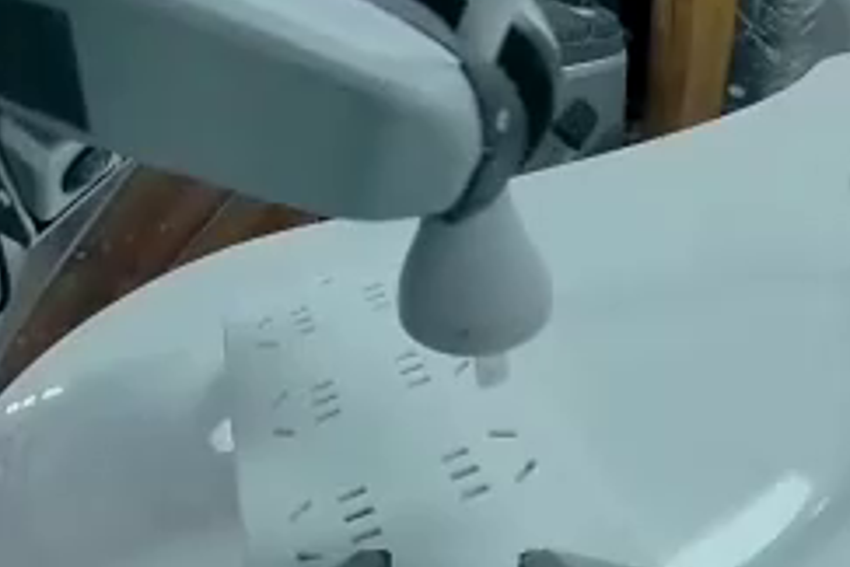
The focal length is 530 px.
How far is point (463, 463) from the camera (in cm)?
12.5
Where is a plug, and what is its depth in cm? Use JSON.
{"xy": [473, 278], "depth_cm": 10.1}
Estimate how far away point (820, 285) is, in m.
0.221
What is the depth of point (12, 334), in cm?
102.4
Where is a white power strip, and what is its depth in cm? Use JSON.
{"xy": [365, 470], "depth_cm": 12.8}
